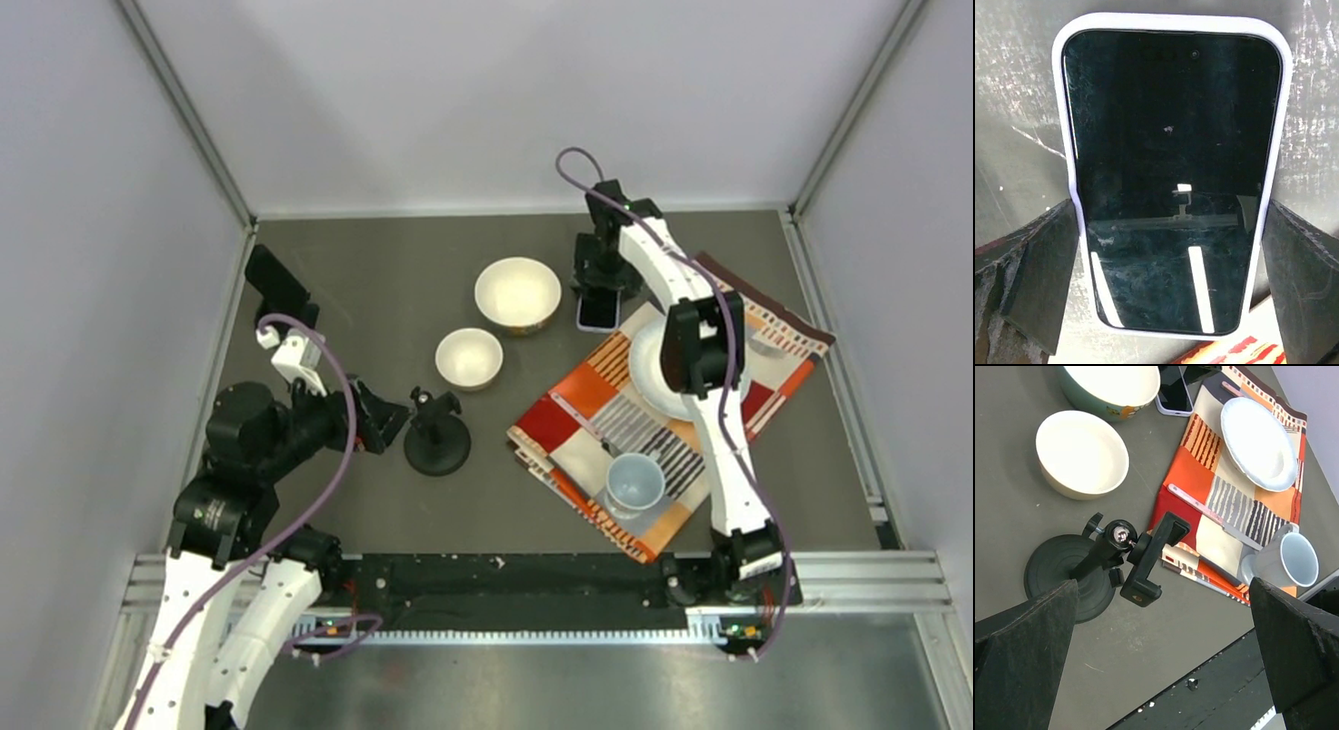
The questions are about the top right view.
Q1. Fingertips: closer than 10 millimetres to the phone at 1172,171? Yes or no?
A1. No

